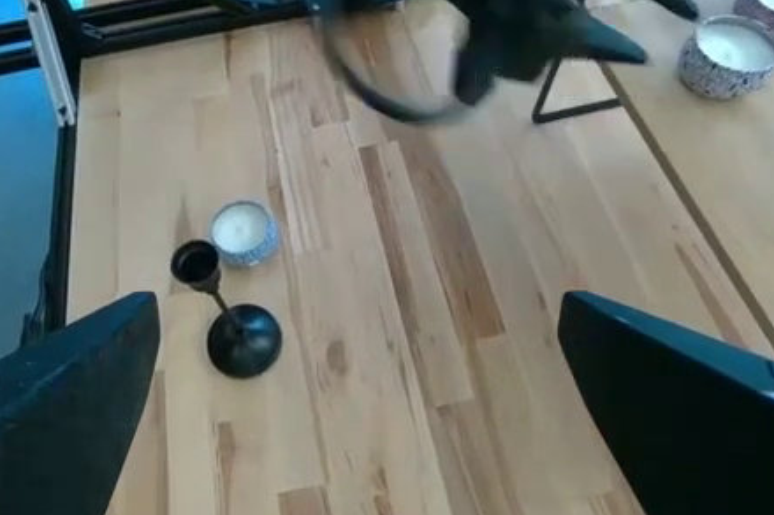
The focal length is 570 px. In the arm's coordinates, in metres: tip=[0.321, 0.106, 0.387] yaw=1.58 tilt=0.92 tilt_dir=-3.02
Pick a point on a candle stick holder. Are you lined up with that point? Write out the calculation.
Candle stick holder: pixel (245, 334)
Spot straight below the gripper: (407, 507)
Error right in the picture: about -0.133 m
Error up in the picture: about 0.138 m
Picture right, in the arm's axes = (cos(yaw), sin(yaw)) = (cos(1.58), sin(1.58)) = (-0.009, 1.000)
Picture up, in the arm's axes = (-sin(yaw), cos(yaw)) = (-1.000, -0.009)
Move = error right * picture right + error up * picture up = -0.133 * (-0.009, 1.000) + 0.138 * (-1.000, -0.009) = (-0.137, -0.134) m
New position = tip + move = (0.321, 0.106) + (-0.137, -0.134) = (0.184, -0.028) m
Distance to move = sqrt((-0.137)^2 + (-0.134)^2) = 0.192 m
Lined up (within 0.02 m)? 0.192 >= 0.02, so no
